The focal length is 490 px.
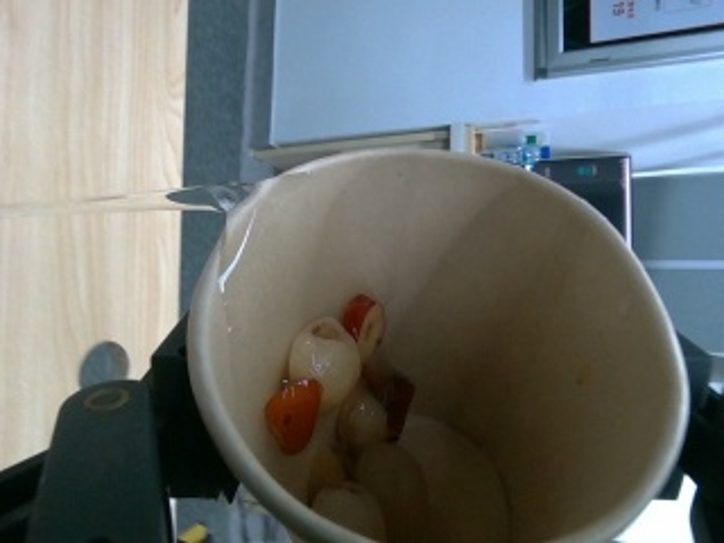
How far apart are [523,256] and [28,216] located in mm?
353

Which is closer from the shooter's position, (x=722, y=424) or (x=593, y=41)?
(x=722, y=424)

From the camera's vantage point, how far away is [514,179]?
0.107 m

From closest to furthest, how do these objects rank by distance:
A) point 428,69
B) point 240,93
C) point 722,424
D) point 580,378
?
point 722,424 < point 580,378 < point 428,69 < point 240,93

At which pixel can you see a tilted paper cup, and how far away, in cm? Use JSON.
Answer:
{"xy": [440, 340], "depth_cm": 14.6}

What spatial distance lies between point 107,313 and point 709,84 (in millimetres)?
1425

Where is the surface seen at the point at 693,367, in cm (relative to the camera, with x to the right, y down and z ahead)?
(5.1, 1.5, 7.4)

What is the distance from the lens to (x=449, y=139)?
4.647 feet

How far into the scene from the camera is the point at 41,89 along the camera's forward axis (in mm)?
347

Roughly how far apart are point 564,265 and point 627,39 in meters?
1.451

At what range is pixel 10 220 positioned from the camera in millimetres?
327

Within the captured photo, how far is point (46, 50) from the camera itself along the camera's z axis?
350 millimetres

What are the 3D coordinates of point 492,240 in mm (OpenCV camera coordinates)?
(32, -7, 120)

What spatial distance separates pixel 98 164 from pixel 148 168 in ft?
0.173

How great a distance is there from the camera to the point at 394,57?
1.470m

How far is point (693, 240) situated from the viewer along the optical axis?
179.7cm

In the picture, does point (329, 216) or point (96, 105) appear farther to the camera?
point (96, 105)

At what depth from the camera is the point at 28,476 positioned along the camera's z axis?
0.065 m
